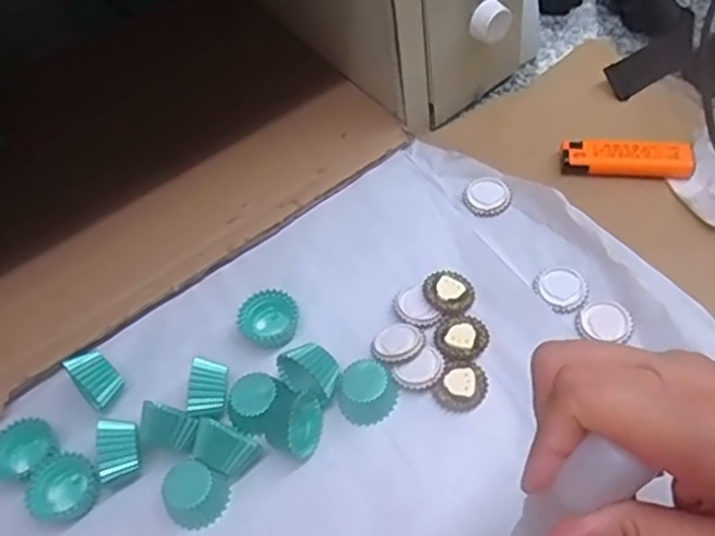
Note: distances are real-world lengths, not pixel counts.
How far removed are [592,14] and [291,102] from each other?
252mm

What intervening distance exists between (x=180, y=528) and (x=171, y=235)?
176 mm

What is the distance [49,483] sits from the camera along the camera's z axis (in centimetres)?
34.8

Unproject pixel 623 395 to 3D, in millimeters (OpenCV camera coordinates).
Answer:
(75, 36, 188)

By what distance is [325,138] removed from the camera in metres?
0.46

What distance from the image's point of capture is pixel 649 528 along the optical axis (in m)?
0.19

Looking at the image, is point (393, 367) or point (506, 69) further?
point (506, 69)

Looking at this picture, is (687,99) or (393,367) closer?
(393,367)

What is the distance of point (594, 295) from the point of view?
36.7cm

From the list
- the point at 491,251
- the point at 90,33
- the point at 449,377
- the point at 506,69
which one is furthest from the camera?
the point at 90,33

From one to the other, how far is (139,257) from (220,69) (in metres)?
0.20

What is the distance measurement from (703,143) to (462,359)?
21.8cm

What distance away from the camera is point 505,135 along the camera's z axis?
45.8 centimetres

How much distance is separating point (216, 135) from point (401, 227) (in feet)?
0.69

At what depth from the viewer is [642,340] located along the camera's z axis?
34.8 cm

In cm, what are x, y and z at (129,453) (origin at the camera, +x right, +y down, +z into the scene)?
(-11.2, 9.1, 34.2)

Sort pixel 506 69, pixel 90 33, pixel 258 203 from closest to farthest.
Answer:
pixel 258 203 → pixel 506 69 → pixel 90 33

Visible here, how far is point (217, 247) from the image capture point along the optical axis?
1.372ft

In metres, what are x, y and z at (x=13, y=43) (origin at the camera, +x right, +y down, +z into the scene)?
(-0.252, -0.165, 0.515)

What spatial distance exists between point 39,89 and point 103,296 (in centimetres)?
20.6

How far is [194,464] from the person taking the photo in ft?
1.09

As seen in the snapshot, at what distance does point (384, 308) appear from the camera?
0.39m

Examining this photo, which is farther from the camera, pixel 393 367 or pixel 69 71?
pixel 69 71
